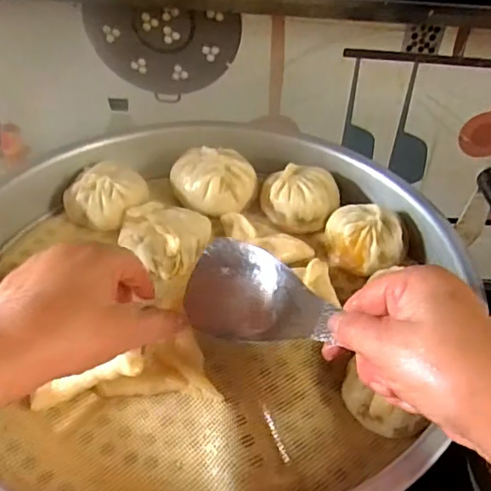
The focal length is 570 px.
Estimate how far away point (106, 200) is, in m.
0.518
